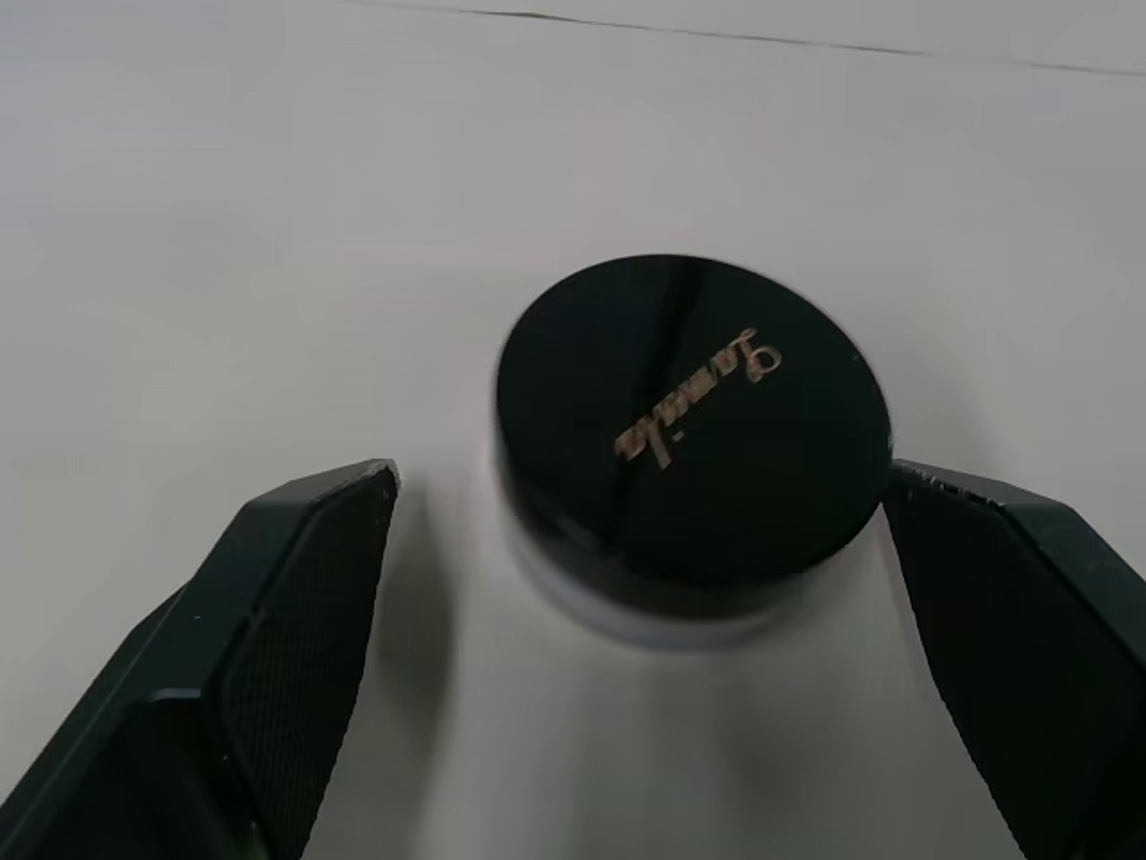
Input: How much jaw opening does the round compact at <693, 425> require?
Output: about 5.0 centimetres
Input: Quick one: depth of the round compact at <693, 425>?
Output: about 8.9 centimetres
